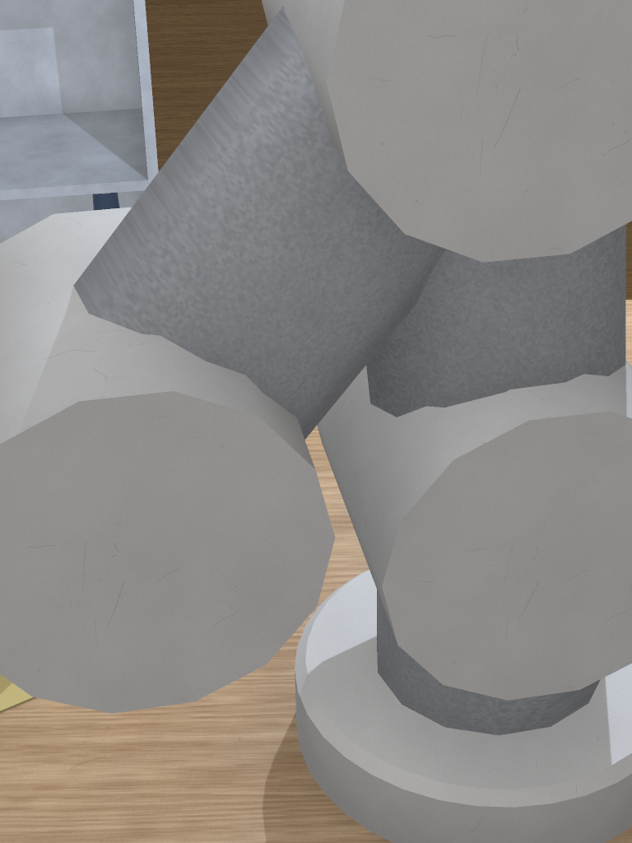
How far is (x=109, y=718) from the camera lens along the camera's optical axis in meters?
0.586

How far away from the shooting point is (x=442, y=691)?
0.521 meters

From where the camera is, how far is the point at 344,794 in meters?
0.532

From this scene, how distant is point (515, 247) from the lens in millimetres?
407

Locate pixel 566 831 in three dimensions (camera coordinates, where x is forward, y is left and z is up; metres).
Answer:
(0.512, -0.083, -0.135)

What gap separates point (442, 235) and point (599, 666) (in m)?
0.166

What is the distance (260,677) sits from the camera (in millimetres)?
603

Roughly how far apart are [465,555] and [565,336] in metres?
0.071

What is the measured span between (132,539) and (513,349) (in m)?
0.121

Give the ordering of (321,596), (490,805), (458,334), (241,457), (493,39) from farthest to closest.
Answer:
(321,596)
(490,805)
(458,334)
(241,457)
(493,39)

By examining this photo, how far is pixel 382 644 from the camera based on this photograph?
1.775ft

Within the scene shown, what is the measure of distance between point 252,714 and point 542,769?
0.124 metres

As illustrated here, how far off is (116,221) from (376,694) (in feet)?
0.618

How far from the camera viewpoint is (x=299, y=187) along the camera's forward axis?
0.405 metres

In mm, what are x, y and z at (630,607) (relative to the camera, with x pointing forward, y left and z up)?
(482, -98, -58)

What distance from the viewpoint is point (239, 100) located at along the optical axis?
1.367 ft

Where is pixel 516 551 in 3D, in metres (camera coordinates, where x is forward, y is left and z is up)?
(0.461, -0.059, -0.039)

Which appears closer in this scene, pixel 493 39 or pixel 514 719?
pixel 493 39

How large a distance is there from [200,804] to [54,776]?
0.055m

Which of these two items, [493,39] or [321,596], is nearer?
[493,39]

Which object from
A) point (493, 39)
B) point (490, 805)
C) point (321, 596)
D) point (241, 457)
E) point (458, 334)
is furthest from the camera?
point (321, 596)

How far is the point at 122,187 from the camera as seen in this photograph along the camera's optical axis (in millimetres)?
1673

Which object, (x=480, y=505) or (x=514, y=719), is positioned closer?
(x=480, y=505)
